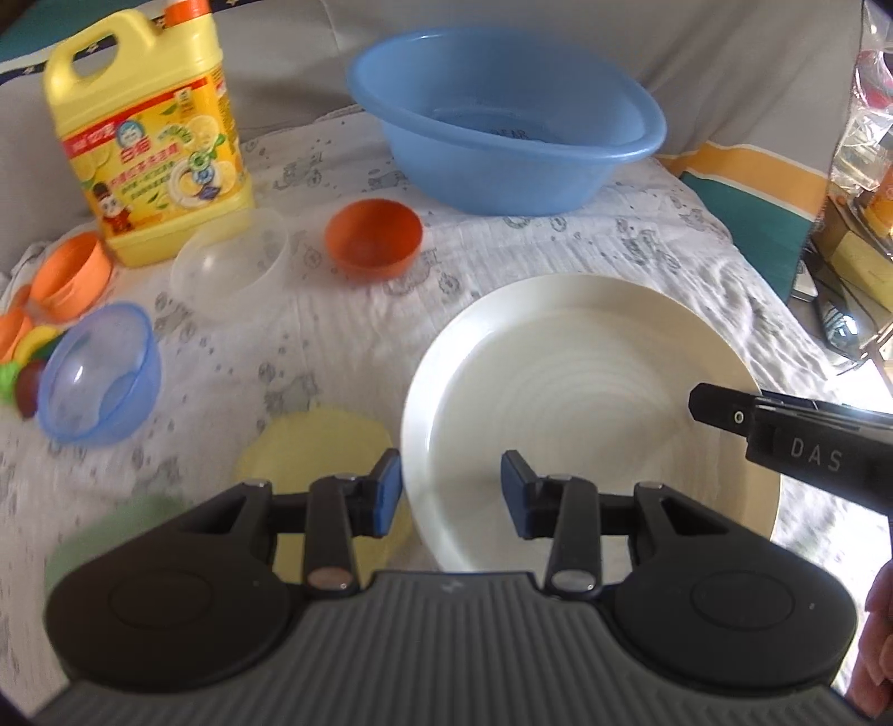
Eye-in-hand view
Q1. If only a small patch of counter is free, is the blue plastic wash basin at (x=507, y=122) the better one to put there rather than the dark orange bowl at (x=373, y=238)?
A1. No.

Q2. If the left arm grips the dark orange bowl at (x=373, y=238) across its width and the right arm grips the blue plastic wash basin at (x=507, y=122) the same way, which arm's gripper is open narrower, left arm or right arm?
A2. Left arm.

